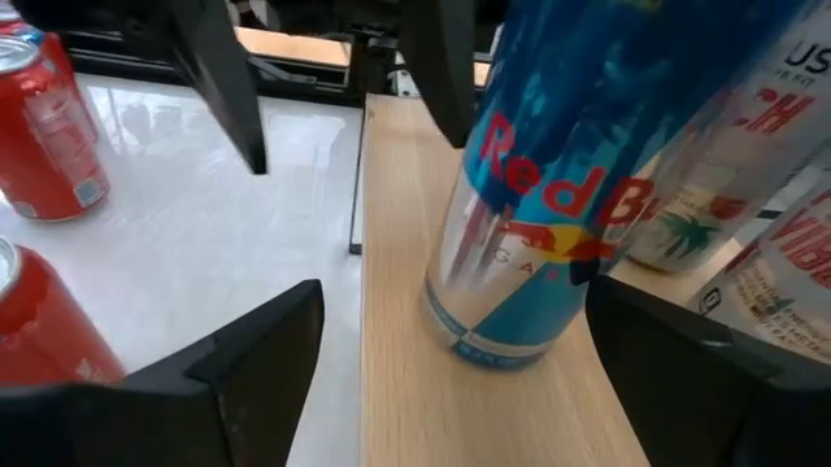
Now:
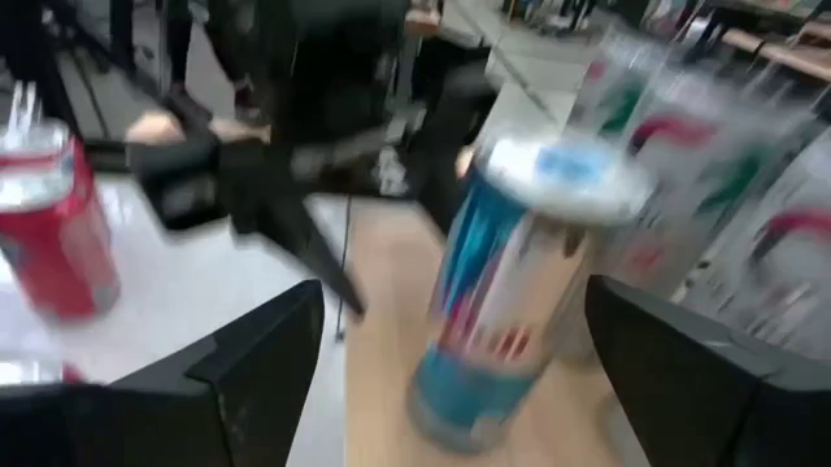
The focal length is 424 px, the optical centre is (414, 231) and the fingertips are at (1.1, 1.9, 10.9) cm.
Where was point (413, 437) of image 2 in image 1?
[428, 348]
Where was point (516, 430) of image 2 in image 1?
[556, 350]
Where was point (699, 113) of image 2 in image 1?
out of view
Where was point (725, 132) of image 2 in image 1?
out of view
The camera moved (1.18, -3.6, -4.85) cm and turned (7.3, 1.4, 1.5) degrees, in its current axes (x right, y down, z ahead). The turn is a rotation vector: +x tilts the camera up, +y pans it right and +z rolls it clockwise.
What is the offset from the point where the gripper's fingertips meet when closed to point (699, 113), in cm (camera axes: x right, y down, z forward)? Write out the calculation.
Same point in image 1: out of view, so can't triangulate
Depth ≈ 15.3 cm
Right of the camera = (x - centre x) * depth / focal length = (699 - 414) * 15.3 / 424 = 10.3 cm
Down from the camera = (y - centre y) * depth / focal length = (113 - 231) * 15.3 / 424 = -4.3 cm
From the fingertips = (right, down, depth) - fingertips = (10.3, -4.3, 15.3) - (1.1, 1.9, 10.9) = (9.2, -6.2, 4.4) cm
Would closing now pinch that exact spot? no
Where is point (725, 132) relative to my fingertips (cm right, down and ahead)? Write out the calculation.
Same point in image 1: out of view, so can't triangulate
Depth ≈ 15.0 cm
Right of the camera ≈ 11.2 cm
Down from the camera ≈ -3.5 cm
From the fingertips = (right, down, depth) - fingertips = (11.2, -3.5, 15.0) - (1.1, 1.9, 10.9) = (10.1, -5.4, 4.1) cm
Would closing now pinch that exact spot? no
